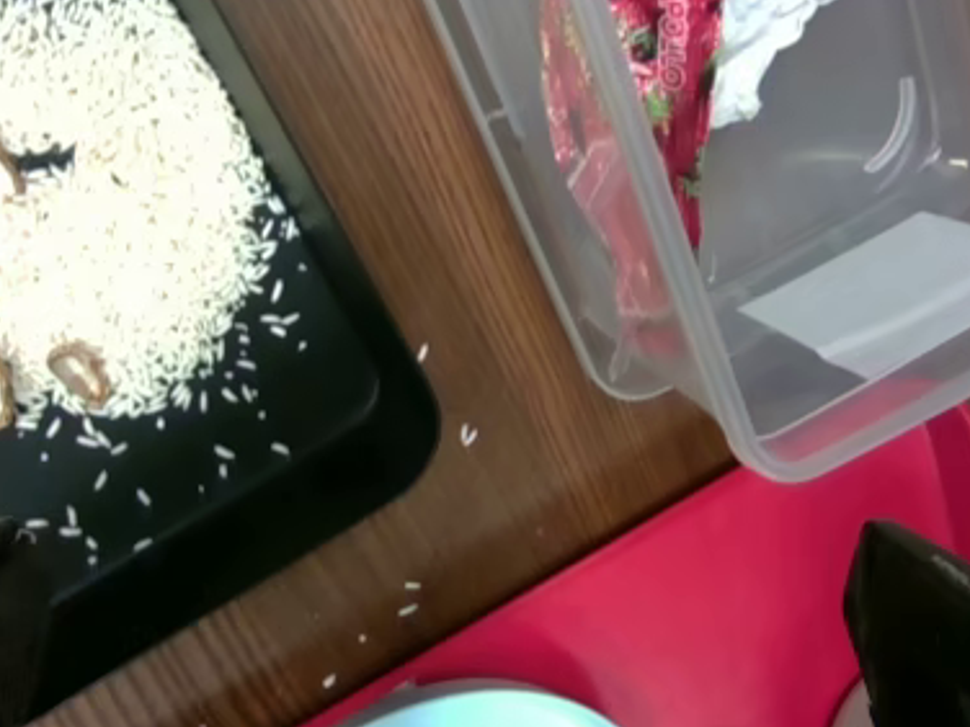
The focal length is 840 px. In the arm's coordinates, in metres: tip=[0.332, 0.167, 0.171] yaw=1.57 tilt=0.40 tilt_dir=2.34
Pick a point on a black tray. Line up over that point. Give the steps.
Black tray: at (346, 398)
Where the gripper would land: (279, 273)
Error right in the picture ≈ 0.021 m
Error up in the picture ≈ -0.044 m
Picture right, in the arm's axes = (cos(yaw), sin(yaw)) = (cos(1.57), sin(1.57)) = (0.001, 1.000)
Picture up, in the arm's axes = (-sin(yaw), cos(yaw)) = (-1.000, 0.001)
Move = error right × picture right + error up × picture up = 0.021 × (0.001, 1.000) + (-0.044) × (-1.000, 0.001) = (0.044, 0.021) m
Target = tip + move = (0.332, 0.167) + (0.044, 0.021) = (0.376, 0.188) m
Distance to move = √(0.044² + 0.021²) = 0.049 m
Lined up before the move (within 0.02 m)? 0.049 ≥ 0.02, so no
